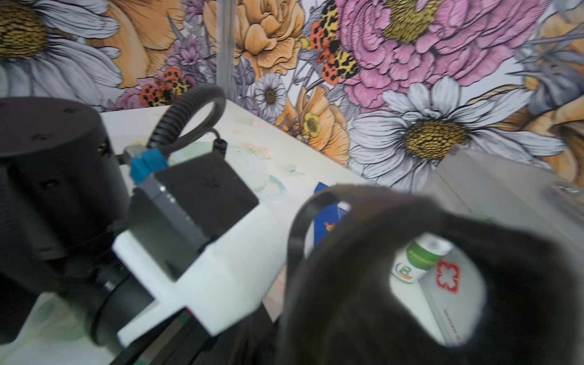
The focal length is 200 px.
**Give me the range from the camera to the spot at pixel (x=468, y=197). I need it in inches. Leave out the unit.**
10.0

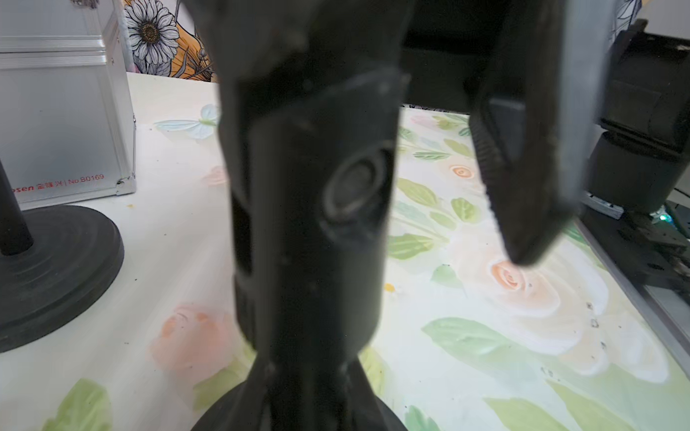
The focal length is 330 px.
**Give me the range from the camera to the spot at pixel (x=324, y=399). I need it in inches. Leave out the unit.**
2.9

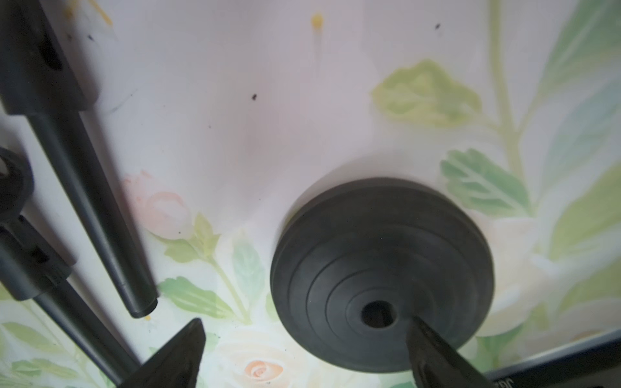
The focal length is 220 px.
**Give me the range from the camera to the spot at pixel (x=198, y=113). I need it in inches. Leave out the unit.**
3.8

